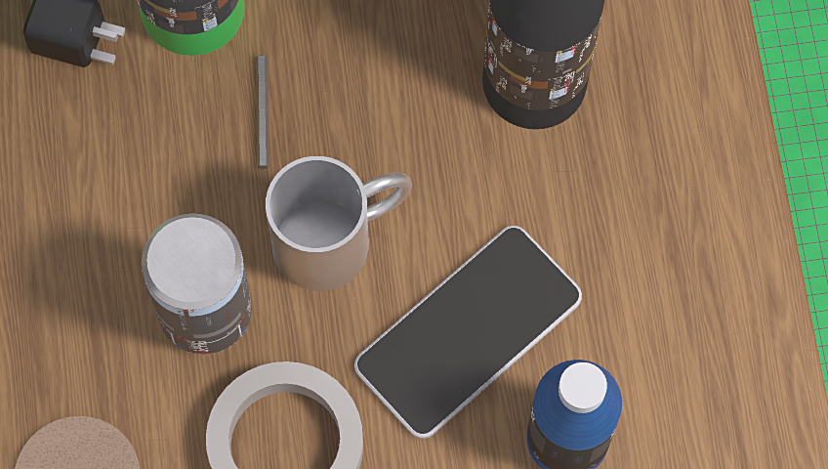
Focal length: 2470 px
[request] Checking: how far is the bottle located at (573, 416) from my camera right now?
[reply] 1.58 metres
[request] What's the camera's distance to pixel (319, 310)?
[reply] 1.73 metres
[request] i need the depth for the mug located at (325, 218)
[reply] 1.75 metres
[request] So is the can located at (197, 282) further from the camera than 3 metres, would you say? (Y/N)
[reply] N
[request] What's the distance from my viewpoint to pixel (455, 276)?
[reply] 1.73 metres
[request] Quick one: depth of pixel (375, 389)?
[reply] 1.71 metres
